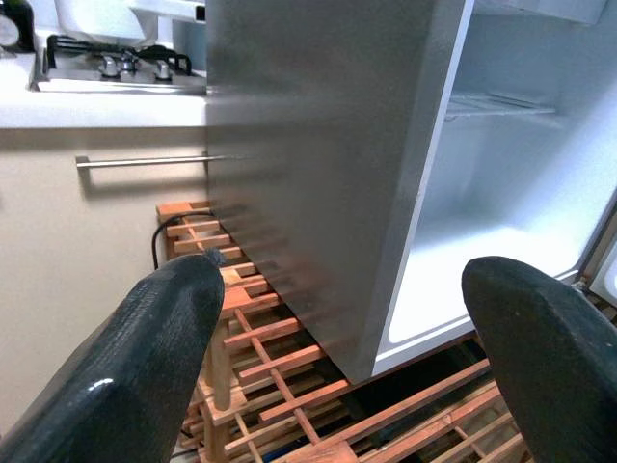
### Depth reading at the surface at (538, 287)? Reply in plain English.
The distance from the camera to the surface at (538, 287) is 75 mm.

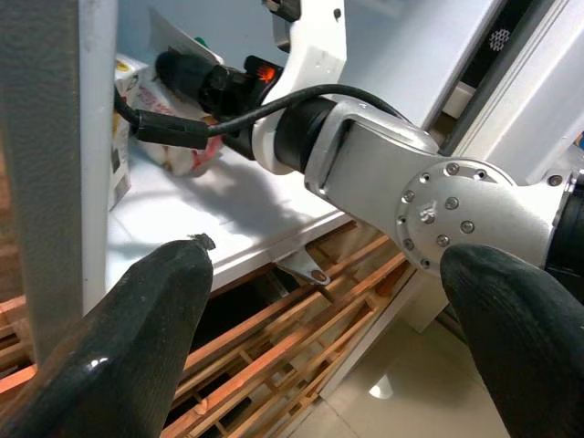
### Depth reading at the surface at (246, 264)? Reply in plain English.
The distance from the camera to the surface at (246, 264) is 273 mm.

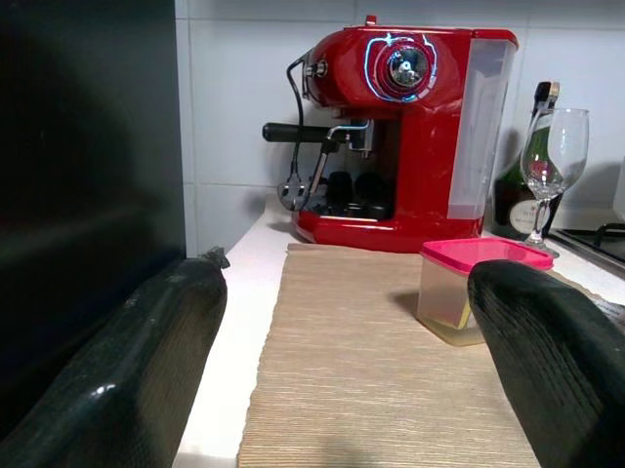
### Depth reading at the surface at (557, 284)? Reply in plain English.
The distance from the camera to the surface at (557, 284) is 74 mm.

